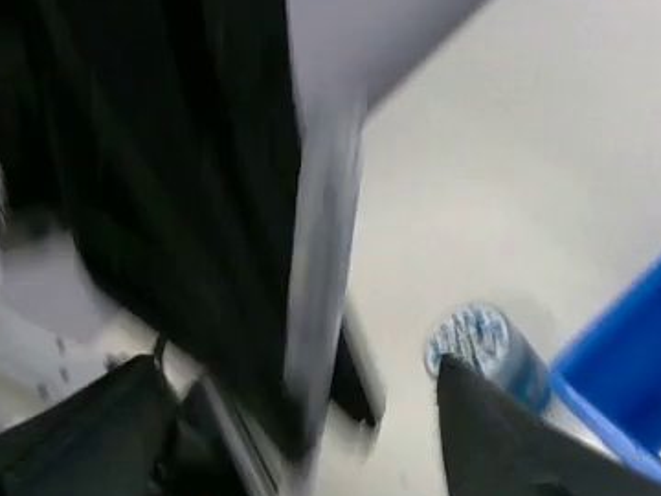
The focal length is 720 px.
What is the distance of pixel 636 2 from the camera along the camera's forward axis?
2.210 ft

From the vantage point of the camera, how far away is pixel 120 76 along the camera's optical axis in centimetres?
13.8

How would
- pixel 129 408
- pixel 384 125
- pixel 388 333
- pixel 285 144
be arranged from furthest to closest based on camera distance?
1. pixel 384 125
2. pixel 388 333
3. pixel 285 144
4. pixel 129 408

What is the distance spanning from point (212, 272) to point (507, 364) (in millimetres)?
337

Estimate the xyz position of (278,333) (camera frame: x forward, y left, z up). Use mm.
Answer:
(148, 11, -18)

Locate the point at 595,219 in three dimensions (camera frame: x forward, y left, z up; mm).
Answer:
(555, -204, 21)

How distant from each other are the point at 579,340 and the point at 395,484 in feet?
0.627

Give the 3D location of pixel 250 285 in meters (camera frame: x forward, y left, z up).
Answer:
(0.148, 0.016, -0.008)

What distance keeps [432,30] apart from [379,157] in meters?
0.199

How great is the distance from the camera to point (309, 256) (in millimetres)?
120

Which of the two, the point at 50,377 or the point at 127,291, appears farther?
the point at 50,377

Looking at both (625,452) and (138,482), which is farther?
(625,452)

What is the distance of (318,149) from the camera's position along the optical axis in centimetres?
10.3

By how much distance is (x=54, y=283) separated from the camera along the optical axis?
802mm

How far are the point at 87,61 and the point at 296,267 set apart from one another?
0.183 ft

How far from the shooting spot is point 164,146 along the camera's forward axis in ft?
0.469

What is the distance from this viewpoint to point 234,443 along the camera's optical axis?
630 mm

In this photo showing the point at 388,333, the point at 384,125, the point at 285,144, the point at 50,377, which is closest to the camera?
the point at 285,144

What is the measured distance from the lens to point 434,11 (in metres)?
0.856

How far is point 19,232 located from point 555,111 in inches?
22.09

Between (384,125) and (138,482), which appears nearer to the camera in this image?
(138,482)

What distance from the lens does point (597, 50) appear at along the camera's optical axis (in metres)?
0.668
